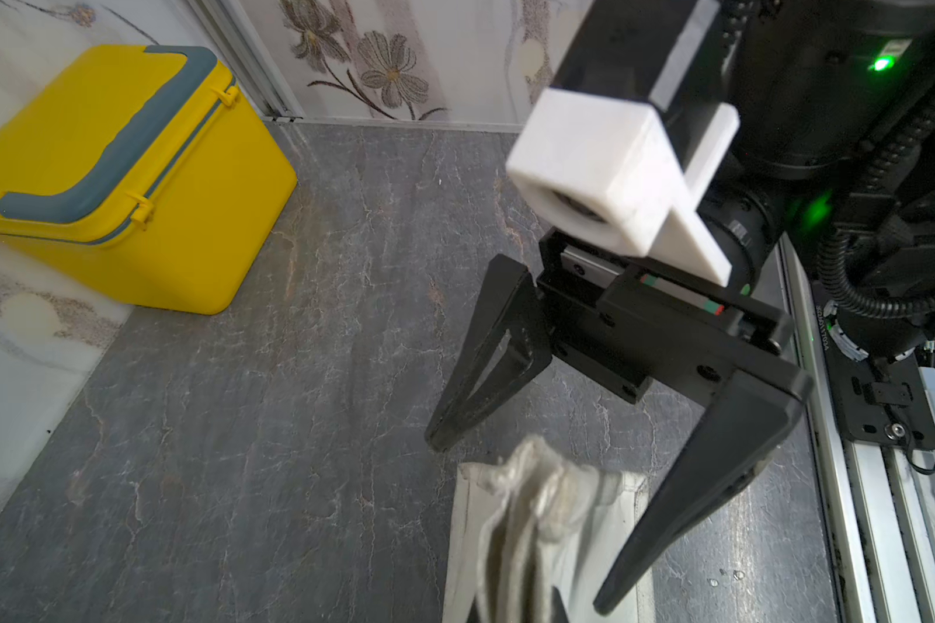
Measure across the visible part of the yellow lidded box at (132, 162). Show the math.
True size ≈ 22.0 cm
Endpoints: (74, 279), (190, 46)
Size in pixels = √((190 - 74)² + (279 - 46)²) = 260 px
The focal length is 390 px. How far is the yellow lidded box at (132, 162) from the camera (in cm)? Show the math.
Depth = focal length × true size / size in pixels = 390 × 22.0 / 260 = 33.0 cm
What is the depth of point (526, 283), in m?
0.155
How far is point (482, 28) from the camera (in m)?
0.438
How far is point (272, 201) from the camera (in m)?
0.425
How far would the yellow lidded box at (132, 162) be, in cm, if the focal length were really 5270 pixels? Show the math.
Depth = focal length × true size / size in pixels = 5270 × 22.0 / 260 = 445.9 cm
